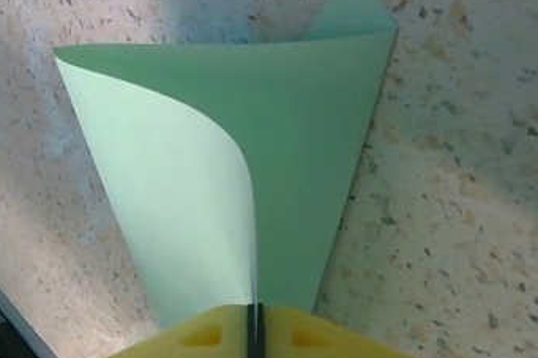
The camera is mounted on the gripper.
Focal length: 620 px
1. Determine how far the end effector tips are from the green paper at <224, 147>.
Approximately 0.034 meters
